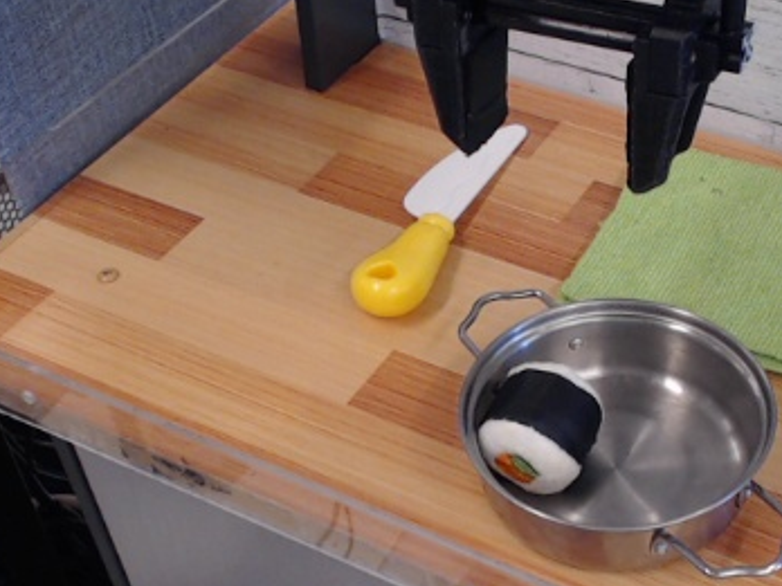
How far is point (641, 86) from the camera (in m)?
0.35
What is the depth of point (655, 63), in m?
0.35
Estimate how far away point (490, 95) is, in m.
0.40
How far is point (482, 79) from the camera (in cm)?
38.9
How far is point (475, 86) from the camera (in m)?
0.39
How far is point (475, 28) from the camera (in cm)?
37.6
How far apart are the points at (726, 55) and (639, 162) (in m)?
0.04
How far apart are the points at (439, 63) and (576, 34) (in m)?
0.04
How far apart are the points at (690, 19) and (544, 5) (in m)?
0.04
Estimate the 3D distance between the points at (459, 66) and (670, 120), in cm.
6.2
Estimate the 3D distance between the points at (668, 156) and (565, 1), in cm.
4.9
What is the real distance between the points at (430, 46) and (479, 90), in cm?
2.3
